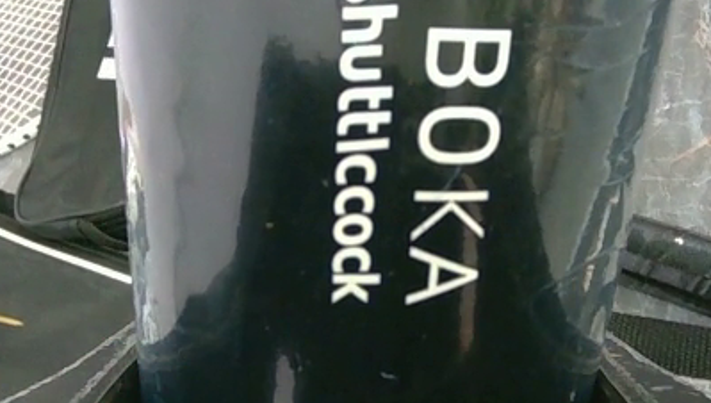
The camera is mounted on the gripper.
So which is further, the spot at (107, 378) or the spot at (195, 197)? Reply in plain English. The spot at (107, 378) is the more distant one.
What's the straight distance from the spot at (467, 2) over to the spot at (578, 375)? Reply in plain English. I get 5.0 cm.
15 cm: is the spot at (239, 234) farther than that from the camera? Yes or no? No
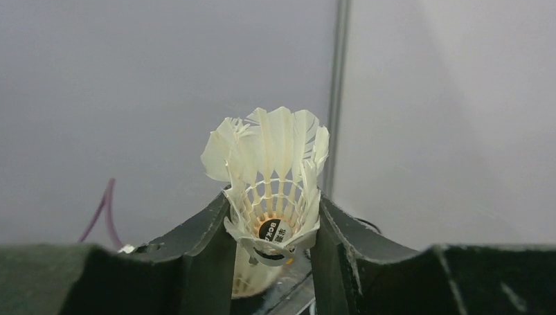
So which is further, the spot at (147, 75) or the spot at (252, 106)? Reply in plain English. The spot at (252, 106) is the more distant one.
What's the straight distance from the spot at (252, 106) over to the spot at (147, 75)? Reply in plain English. I get 26.9 cm.
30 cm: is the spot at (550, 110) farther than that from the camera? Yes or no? Yes
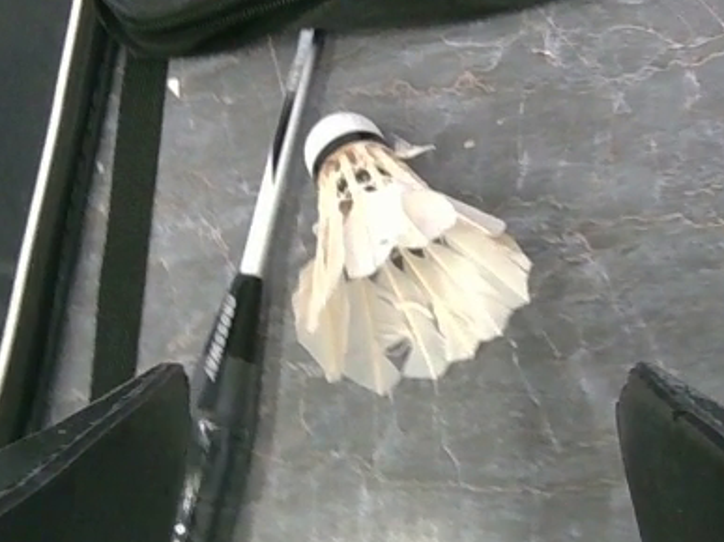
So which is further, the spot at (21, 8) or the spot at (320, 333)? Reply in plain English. The spot at (21, 8) is the more distant one.
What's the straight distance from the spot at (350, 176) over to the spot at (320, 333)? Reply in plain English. I get 4.8 cm.
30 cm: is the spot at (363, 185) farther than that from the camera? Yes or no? No
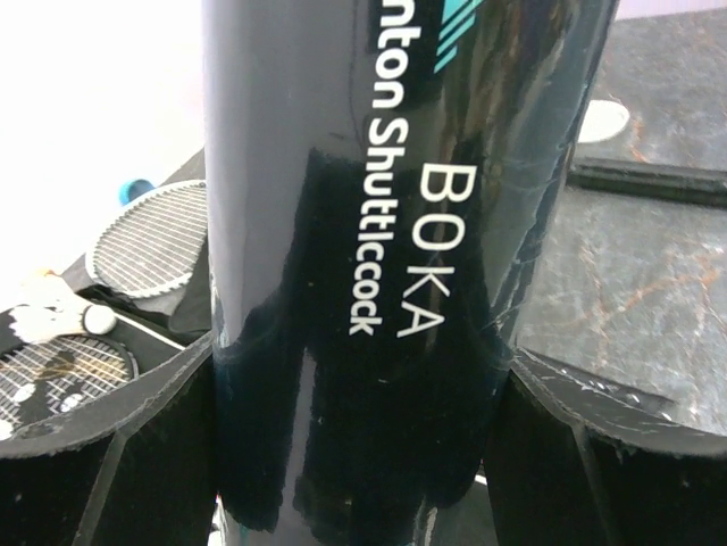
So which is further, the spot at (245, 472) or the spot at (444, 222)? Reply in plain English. The spot at (245, 472) is the more distant one.
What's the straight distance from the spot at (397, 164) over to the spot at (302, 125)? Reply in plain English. I get 1.5 cm.
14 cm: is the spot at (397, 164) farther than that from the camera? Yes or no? No
